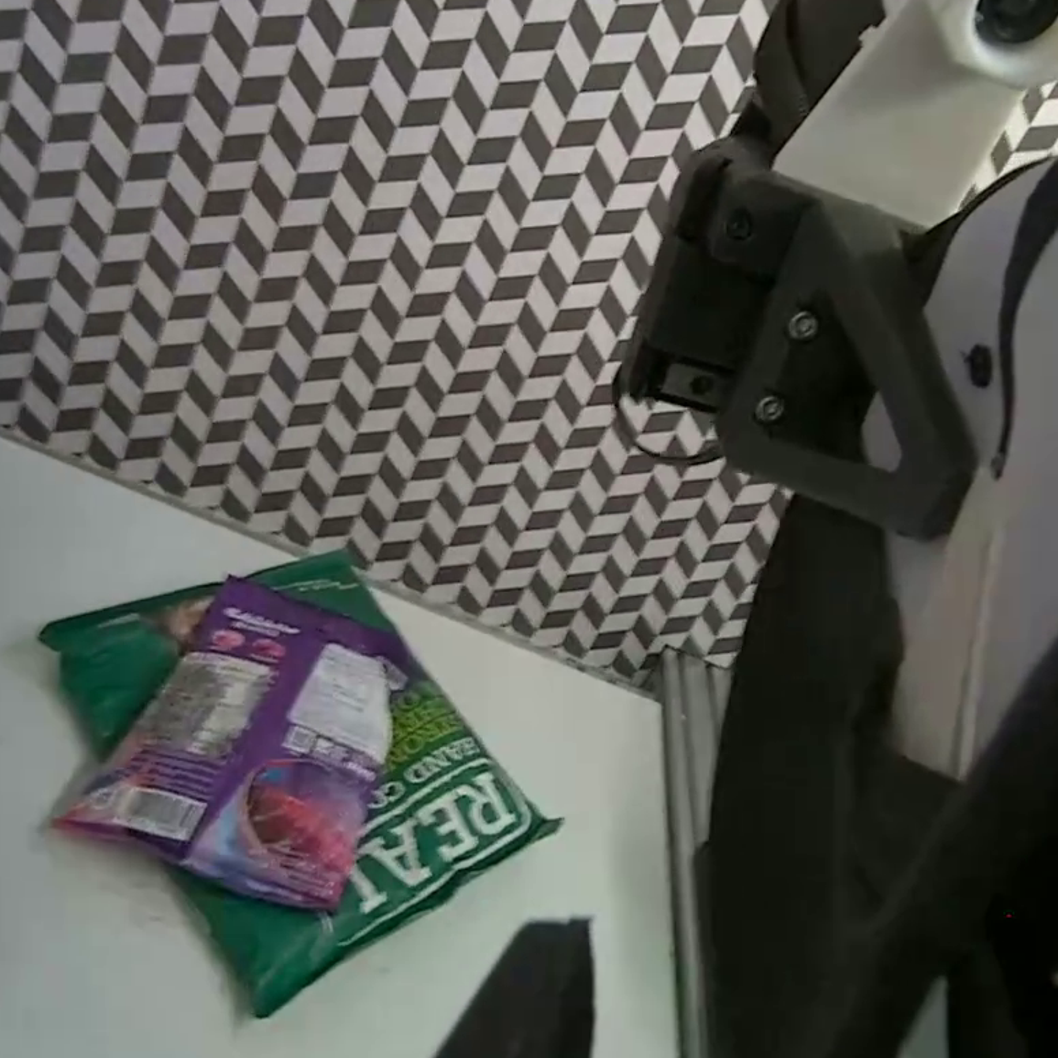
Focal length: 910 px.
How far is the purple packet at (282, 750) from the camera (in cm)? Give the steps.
True span: about 12.4 cm
Edge pixels: (150, 702), (377, 785)
Apparent span = sqrt((377 - 150)^2 + (785 - 702)^2) = 242 px
Distance = focal length * true span / apparent span = 910 * 12.4 / 242 = 46.6 cm
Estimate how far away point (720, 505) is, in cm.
75.4
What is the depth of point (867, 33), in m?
0.222
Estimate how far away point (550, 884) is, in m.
0.555
